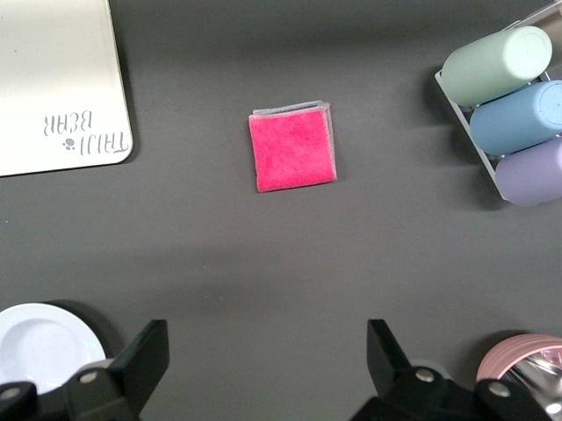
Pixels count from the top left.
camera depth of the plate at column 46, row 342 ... 0.592 m
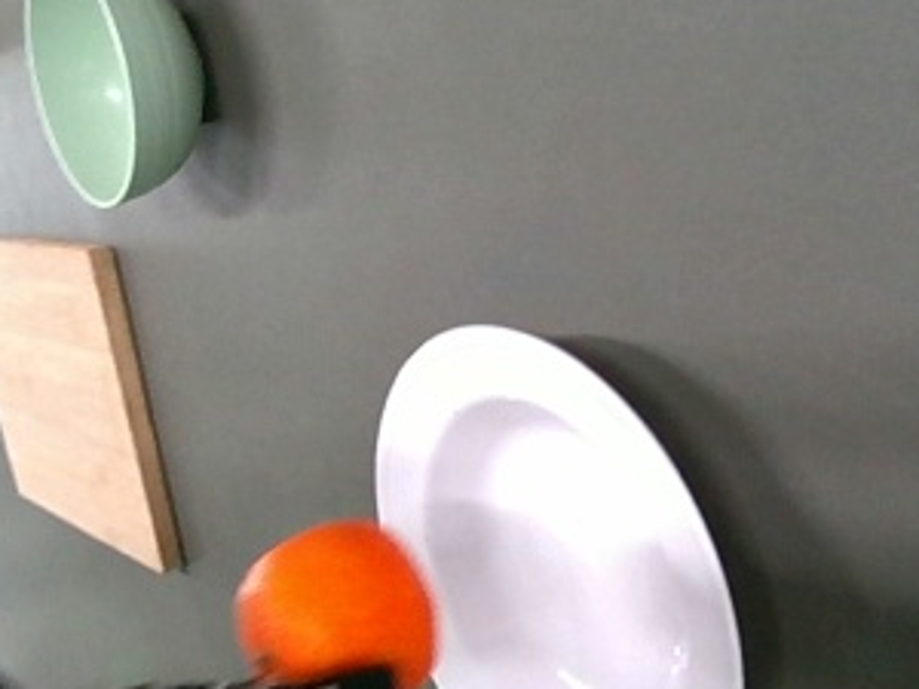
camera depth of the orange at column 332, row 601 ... 0.430 m
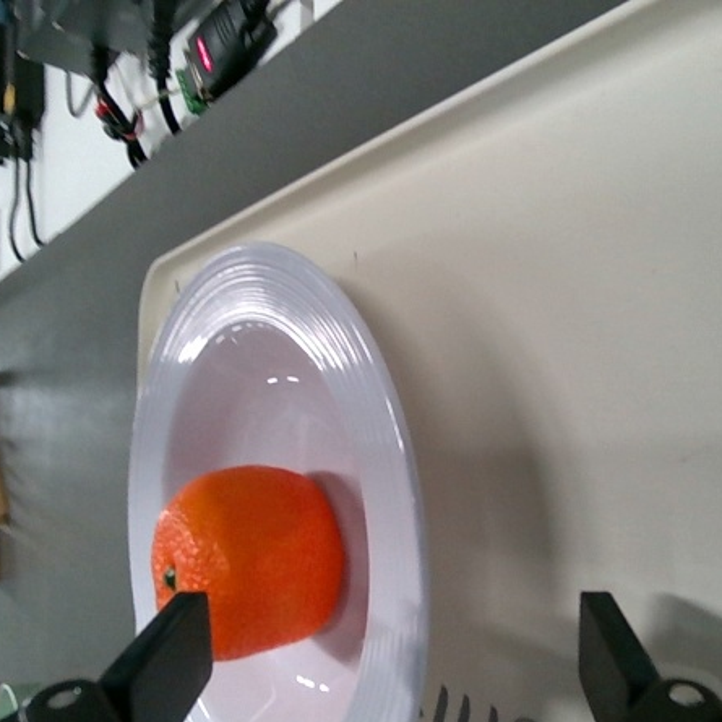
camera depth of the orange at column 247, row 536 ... 0.206 m
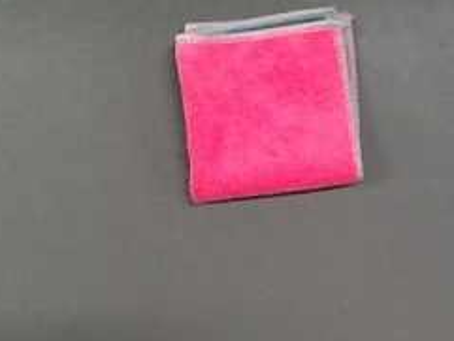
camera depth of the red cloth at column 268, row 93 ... 0.503 m
